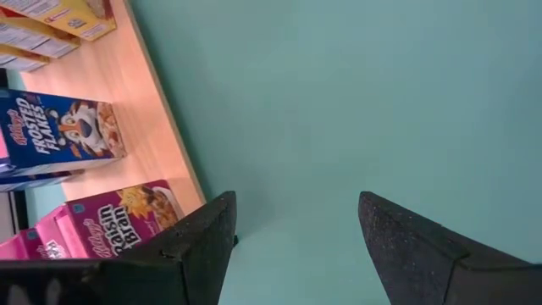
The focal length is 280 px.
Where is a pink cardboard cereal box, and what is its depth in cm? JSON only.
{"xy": [117, 217], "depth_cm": 24.6}
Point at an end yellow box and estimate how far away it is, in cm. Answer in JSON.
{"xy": [21, 60], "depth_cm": 34.2}
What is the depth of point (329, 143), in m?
0.315
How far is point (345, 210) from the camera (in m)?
0.315
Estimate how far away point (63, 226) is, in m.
0.211
